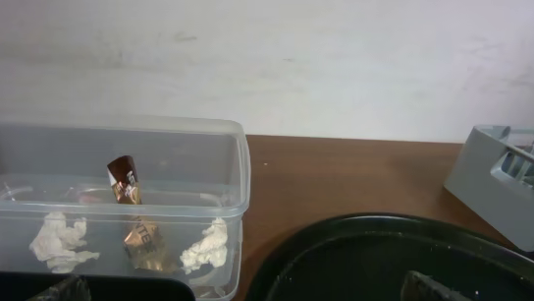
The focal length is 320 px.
jaw tip to the box near (179, 138) distance - 32.3 centimetres
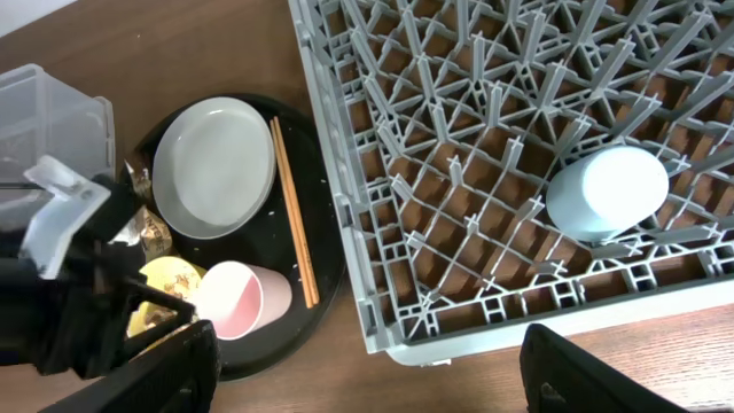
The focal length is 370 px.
jaw tip to the dishwasher rack near (460, 103) distance - 36.1 centimetres
